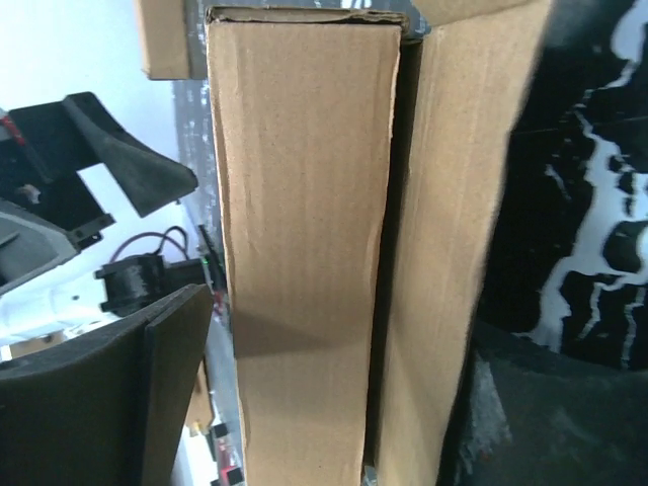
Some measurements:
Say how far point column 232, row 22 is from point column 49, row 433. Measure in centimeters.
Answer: 8.3
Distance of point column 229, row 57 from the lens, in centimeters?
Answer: 8.6
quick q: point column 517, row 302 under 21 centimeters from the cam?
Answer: yes
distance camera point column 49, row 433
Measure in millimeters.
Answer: 60
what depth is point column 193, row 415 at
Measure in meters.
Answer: 1.036
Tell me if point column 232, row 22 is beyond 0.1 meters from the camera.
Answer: no
